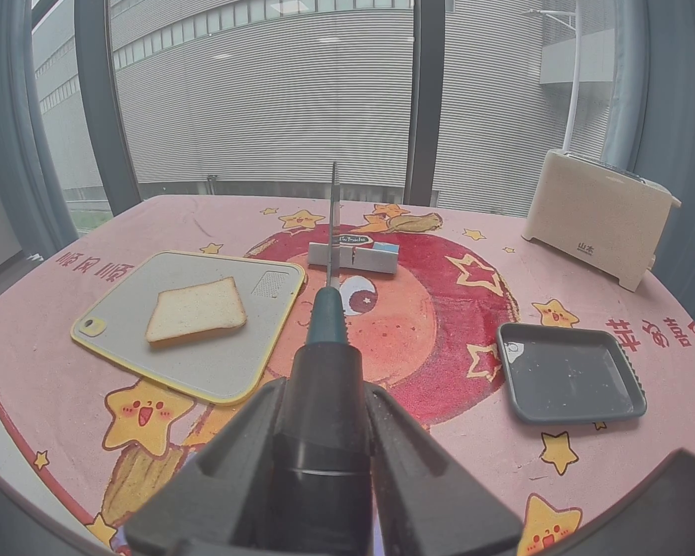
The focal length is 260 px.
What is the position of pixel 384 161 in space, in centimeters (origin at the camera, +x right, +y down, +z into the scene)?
(13.4, -40.3, 84.6)

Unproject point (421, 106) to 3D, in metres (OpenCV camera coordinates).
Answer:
(0.210, -0.455, 0.598)

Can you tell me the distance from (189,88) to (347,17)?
26.55 inches

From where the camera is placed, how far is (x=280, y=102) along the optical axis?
30.29 inches

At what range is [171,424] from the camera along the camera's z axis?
0.161 meters

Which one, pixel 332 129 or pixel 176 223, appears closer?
pixel 176 223

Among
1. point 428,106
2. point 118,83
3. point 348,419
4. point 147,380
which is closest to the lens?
point 348,419

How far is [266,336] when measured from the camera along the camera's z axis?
0.237 metres

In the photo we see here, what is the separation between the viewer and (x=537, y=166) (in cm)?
72.7

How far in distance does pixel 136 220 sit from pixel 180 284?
33.2cm

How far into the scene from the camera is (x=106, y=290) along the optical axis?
0.899 ft

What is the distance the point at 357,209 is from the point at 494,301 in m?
0.303

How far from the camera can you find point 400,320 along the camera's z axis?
265mm

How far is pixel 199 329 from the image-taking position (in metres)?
0.221

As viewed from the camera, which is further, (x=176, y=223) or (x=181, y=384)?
(x=176, y=223)

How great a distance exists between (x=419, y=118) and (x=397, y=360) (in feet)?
2.160

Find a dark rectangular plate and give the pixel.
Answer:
[569, 371]

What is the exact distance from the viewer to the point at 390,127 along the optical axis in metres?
0.772
